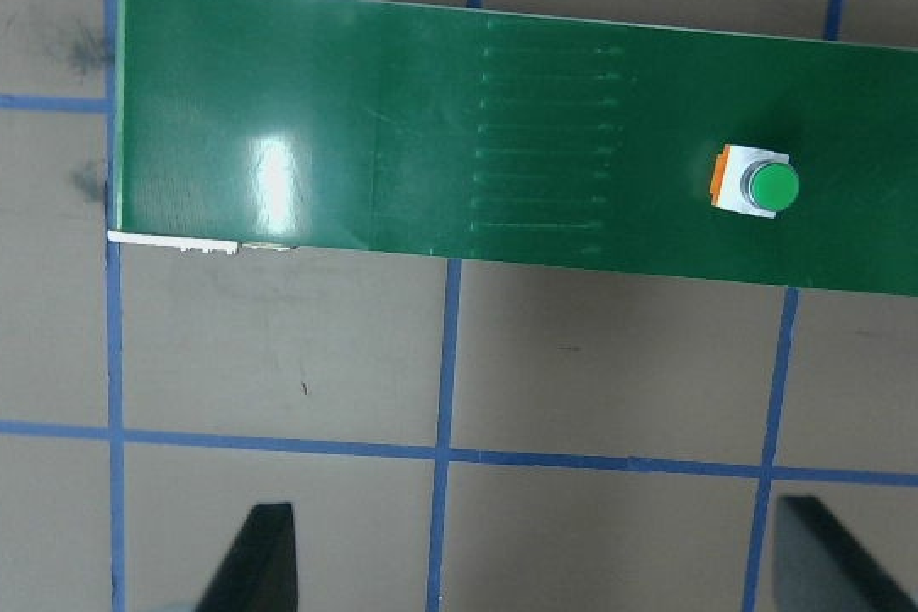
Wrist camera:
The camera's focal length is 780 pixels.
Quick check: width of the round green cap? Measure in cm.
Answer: 2.6 cm
